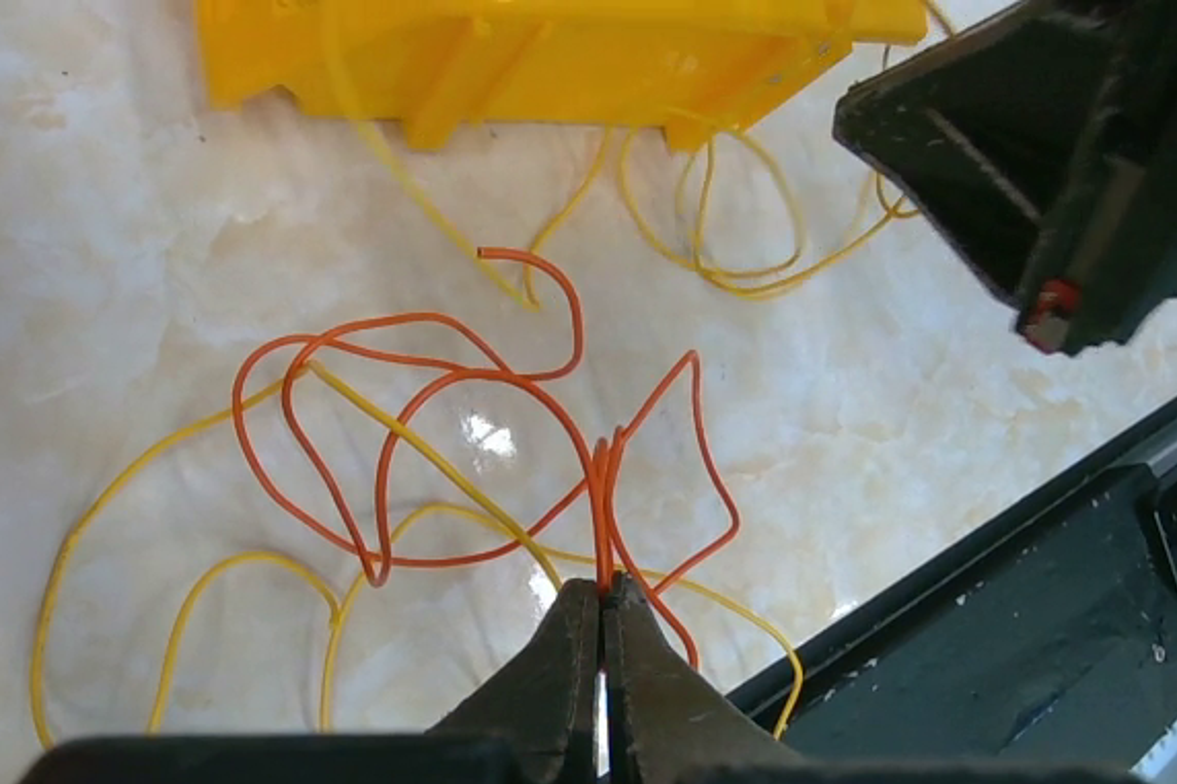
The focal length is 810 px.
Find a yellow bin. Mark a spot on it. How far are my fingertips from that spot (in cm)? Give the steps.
Where the fingertips would meet: at (604, 598), depth: about 14.9 cm
Yellow bin: at (435, 66), depth: about 18.8 cm
Forward = object depth - fingertip depth = 18.8 - 14.9 = 3.9 cm
Right of the fingertips: about -4.0 cm
Down from the fingertips: about -12.0 cm
Straight-line distance = sqrt(forward^2 + right^2 + down^2) = sqrt(3.9^2 + (-4.0)^2 + (-12.0)^2) = 13.2 cm
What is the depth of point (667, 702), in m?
0.089
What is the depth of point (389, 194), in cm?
22.5
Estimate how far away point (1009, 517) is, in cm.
34.0
